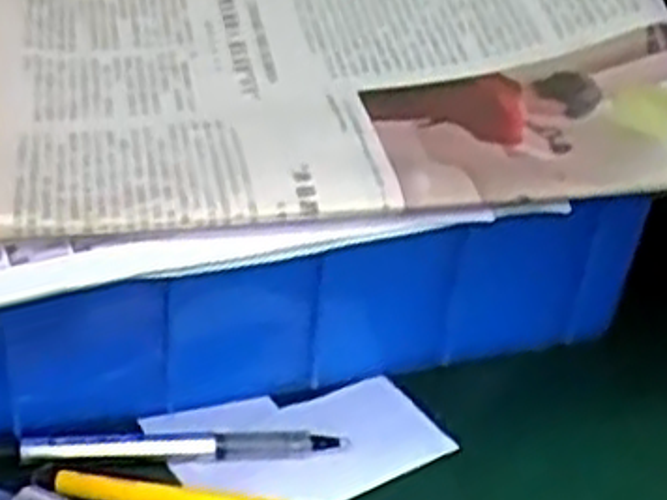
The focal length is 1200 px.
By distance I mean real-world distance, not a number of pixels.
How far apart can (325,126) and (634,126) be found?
103mm

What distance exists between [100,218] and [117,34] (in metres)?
0.126

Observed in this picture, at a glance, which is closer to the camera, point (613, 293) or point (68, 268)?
point (68, 268)

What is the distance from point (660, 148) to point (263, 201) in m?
0.131

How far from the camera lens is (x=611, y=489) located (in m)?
0.423

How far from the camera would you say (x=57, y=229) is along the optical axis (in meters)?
0.358

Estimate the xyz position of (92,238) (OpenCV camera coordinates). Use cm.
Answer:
(-7.3, -0.3, 36.1)

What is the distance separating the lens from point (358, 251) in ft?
1.264

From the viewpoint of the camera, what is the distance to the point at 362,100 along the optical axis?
0.420m

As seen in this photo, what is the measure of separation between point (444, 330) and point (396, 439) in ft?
0.149

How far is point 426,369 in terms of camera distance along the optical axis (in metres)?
0.467

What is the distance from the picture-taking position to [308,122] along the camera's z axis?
1.339 feet

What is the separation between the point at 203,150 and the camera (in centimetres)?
39.2

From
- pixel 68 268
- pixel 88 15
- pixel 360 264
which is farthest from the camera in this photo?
pixel 88 15

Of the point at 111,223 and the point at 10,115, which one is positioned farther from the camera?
the point at 10,115

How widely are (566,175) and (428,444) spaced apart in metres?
0.113

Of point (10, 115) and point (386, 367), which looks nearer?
point (10, 115)

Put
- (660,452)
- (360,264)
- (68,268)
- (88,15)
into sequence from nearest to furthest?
(68,268) → (360,264) → (660,452) → (88,15)

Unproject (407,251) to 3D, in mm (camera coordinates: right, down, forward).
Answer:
(24, 1, 396)

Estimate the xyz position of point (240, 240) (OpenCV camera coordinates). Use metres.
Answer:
(-0.029, -0.003, 0.370)

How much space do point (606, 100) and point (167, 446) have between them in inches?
7.64

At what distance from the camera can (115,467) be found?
41.8 centimetres

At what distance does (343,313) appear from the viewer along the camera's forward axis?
16.45 inches
